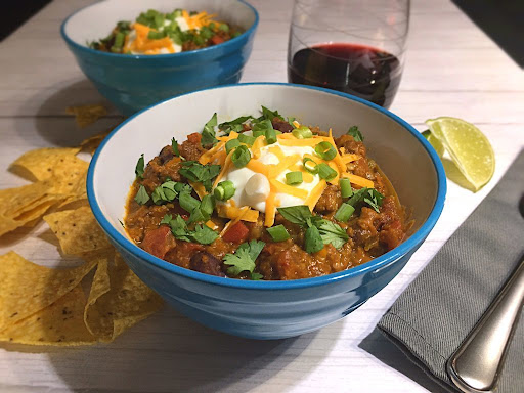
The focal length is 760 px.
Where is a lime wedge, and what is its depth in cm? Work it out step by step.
Position in the image: (466, 148)
Edge pixels: (439, 118), (490, 178)
Size in pixels = √((490 - 439)² + (178 - 118)²) = 79 px
Actual size ≈ 4.6 cm
Distance from the camera = focal length · actual size / size in pixels = 760 · 4.6 / 79 = 44.3 cm
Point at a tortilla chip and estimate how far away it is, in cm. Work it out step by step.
Position in the image: (118, 301)
Edge pixels: (96, 337), (134, 273)
Size in pixels = √((134 - 96)² + (337 - 273)²) = 74 px
Actual size ≈ 3.3 cm
Distance from the camera = focal length · actual size / size in pixels = 760 · 3.3 / 74 = 33.9 cm
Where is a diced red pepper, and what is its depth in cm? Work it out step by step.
Position in the image: (159, 242)
Edge pixels: (144, 249), (171, 233)
Size in pixels = √((171 - 144)² + (249 - 233)²) = 31 px
Actual size ≈ 1.2 cm
Distance from the camera = focal length · actual size / size in pixels = 760 · 1.2 / 31 = 29.4 cm
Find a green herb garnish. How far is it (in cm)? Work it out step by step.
Position in the image: (244, 257)
Edge pixels: (227, 271), (263, 242)
Size in pixels = √((263 - 227)² + (271 - 242)²) = 46 px
Actual size ≈ 1.8 cm
Distance from the camera = focal length · actual size / size in pixels = 760 · 1.8 / 46 = 29.7 cm
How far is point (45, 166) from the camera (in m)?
0.43
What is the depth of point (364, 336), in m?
0.33
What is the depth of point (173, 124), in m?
0.36
